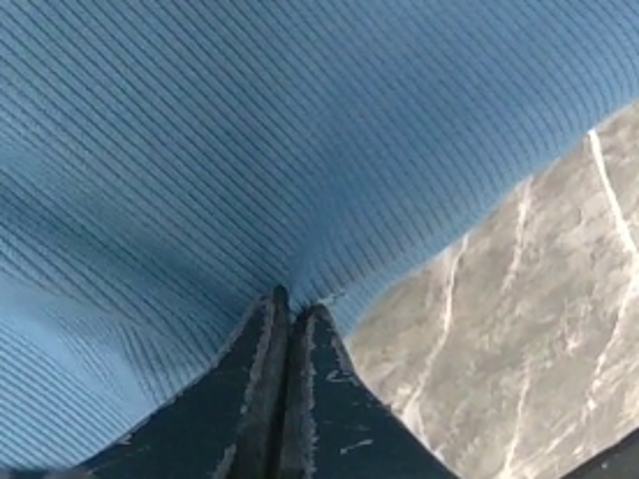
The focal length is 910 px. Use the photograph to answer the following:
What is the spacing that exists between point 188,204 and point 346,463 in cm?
7.9

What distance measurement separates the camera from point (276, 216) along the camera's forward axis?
0.16 meters

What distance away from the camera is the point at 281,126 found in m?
0.15

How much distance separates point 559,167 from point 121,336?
0.338ft

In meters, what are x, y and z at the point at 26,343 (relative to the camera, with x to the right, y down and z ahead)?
(-0.051, 0.018, 0.157)

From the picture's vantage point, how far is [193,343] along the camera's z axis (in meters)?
0.17

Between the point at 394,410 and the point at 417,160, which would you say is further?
the point at 394,410

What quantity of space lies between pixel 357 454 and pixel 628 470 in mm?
220

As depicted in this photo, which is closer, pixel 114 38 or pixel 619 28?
pixel 114 38

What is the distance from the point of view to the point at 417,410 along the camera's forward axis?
0.23m

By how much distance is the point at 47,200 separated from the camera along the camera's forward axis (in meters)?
0.14

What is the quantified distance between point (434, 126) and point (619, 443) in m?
0.15

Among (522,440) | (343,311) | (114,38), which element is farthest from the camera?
(522,440)

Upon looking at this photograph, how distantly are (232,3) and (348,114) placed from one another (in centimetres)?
2.9

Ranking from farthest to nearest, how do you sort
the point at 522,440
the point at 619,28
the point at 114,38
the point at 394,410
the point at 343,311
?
the point at 522,440
the point at 394,410
the point at 343,311
the point at 619,28
the point at 114,38

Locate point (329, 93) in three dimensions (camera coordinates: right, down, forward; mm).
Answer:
(2, -25, 153)

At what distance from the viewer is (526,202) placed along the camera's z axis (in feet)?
0.67

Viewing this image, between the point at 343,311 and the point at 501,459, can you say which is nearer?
the point at 343,311

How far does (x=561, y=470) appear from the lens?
26.7 centimetres

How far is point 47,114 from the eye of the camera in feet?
0.46

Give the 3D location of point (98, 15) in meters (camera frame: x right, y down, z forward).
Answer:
(-0.033, -0.034, 0.135)

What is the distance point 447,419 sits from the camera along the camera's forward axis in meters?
0.23

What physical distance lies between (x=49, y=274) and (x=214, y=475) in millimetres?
80
